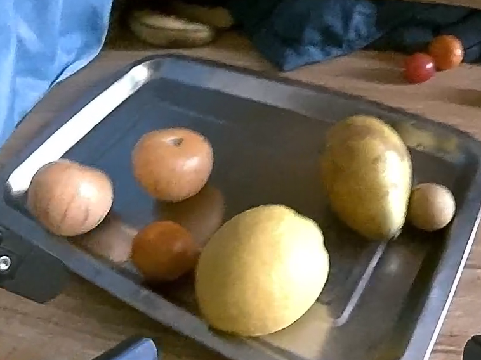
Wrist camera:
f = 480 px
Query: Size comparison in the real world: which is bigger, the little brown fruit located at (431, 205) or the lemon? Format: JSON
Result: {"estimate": "lemon"}
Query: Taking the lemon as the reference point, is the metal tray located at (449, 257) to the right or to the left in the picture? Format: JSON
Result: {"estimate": "right"}
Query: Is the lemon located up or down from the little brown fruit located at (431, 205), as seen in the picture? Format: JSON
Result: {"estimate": "down"}
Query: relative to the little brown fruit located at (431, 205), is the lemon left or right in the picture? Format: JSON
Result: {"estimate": "left"}
